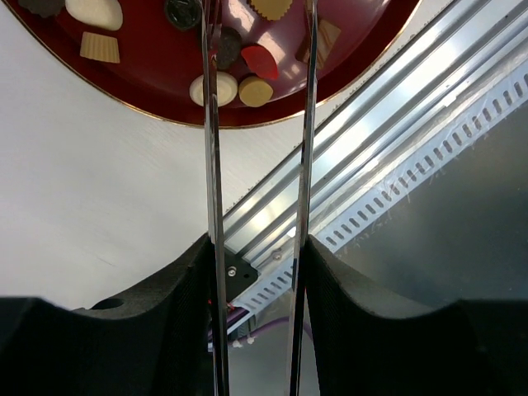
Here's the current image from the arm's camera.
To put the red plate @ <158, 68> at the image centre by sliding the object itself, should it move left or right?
Right.
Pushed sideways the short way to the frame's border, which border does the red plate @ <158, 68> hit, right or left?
Left.
